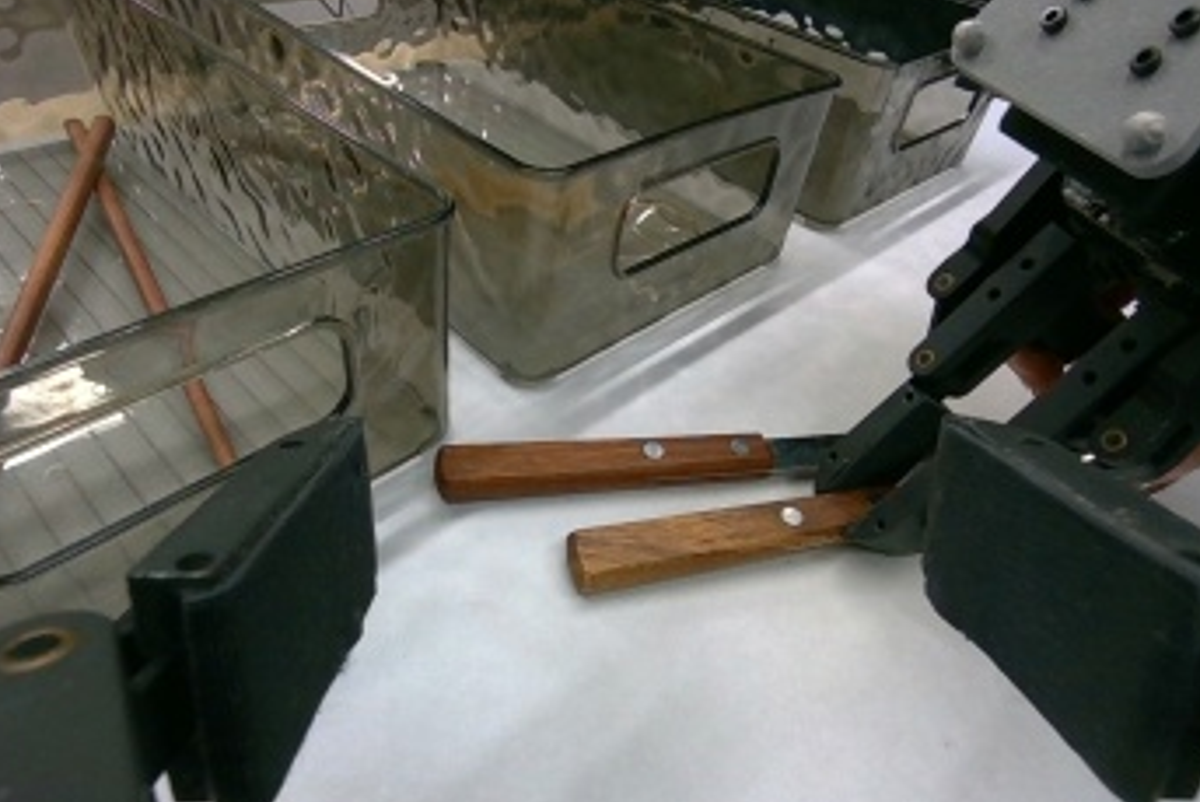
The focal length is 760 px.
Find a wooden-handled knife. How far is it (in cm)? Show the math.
Location: (533, 467)
Edges: (435, 475), (819, 454)
Span in the image = √((819 − 435)² + (475 − 454)²) = 385 px
Physical span ≈ 11.6 cm
Depth = focal length × physical span / span in the image = 760 × 11.6 / 385 = 22.9 cm
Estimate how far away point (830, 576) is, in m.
0.209
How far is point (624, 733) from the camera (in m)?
0.170
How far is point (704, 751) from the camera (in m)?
0.169
